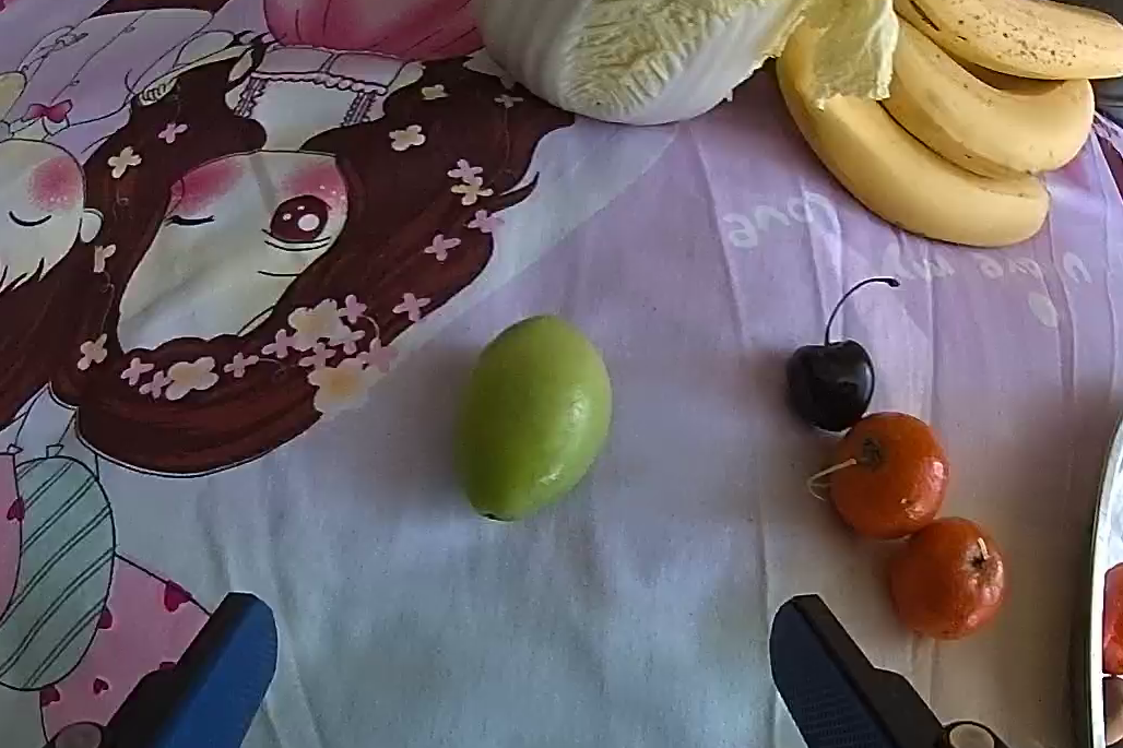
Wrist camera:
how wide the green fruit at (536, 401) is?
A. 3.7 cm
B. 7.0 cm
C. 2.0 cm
A. 3.7 cm
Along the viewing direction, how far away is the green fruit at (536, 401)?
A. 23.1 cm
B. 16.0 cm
B. 16.0 cm
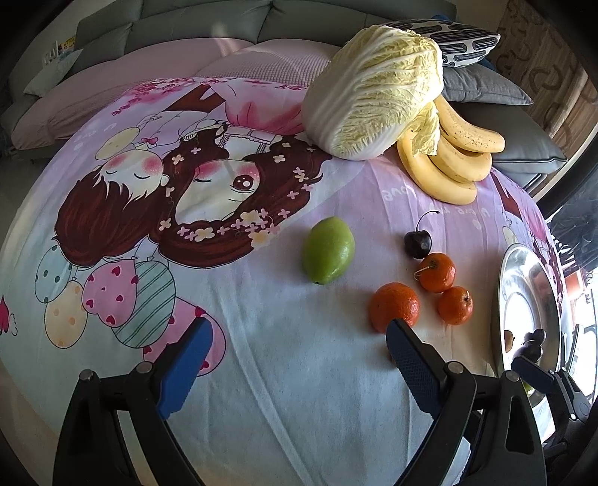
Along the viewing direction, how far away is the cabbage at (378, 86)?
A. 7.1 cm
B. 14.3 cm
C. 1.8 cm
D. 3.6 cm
B. 14.3 cm
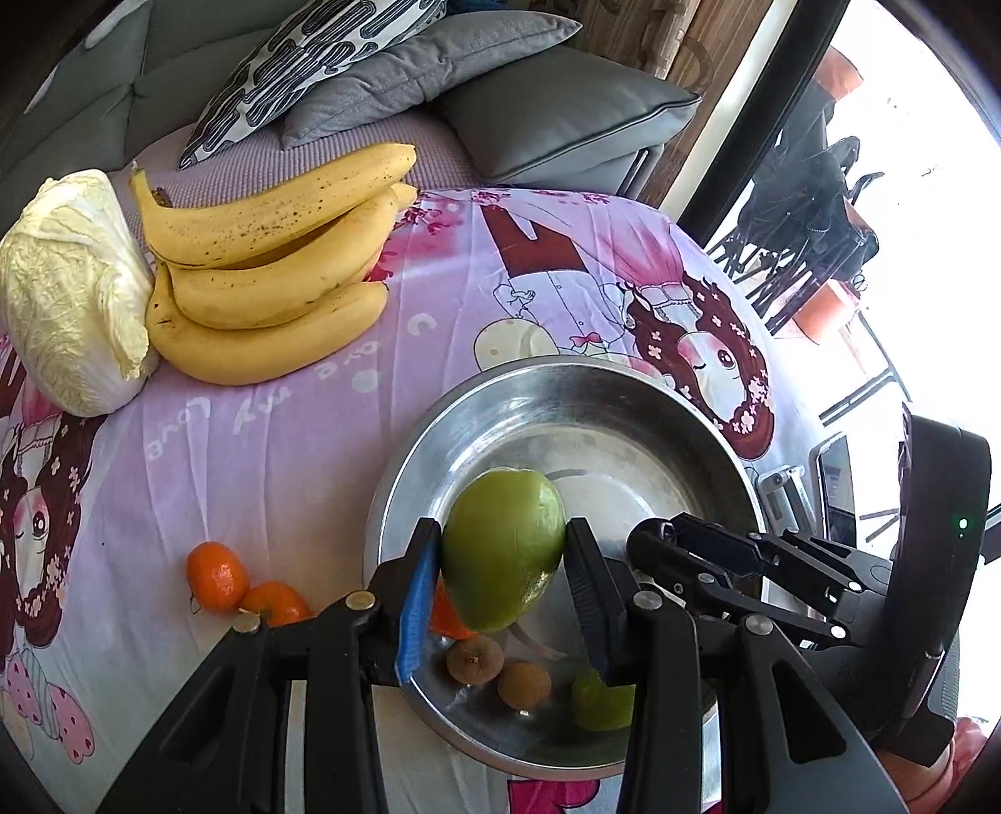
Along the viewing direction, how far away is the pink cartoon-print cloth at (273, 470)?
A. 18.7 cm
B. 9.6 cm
A. 18.7 cm
